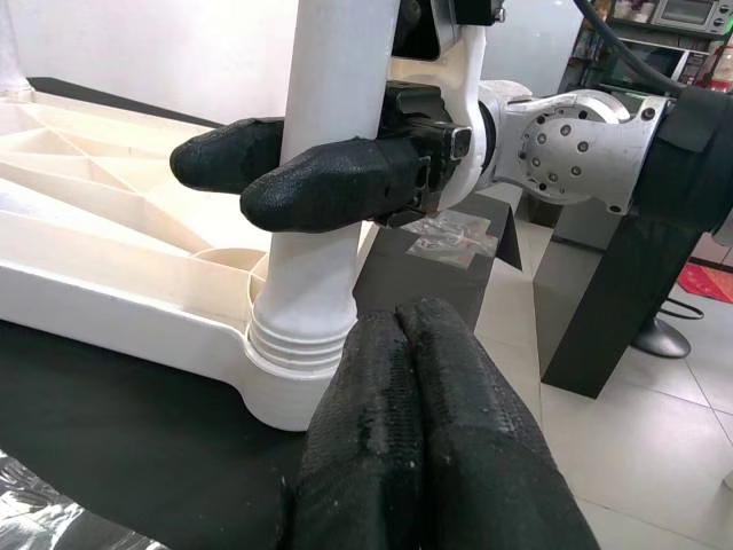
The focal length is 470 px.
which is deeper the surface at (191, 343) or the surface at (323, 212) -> The surface at (191, 343).
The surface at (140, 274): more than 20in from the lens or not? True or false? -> False.
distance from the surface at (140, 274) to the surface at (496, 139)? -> 8.0in.
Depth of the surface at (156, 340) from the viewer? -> 9.8in.
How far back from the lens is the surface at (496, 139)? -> 10.0in.
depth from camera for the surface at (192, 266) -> 9.4in.
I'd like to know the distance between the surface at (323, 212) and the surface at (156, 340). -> 5.9in.
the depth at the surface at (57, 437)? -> 8.4in.
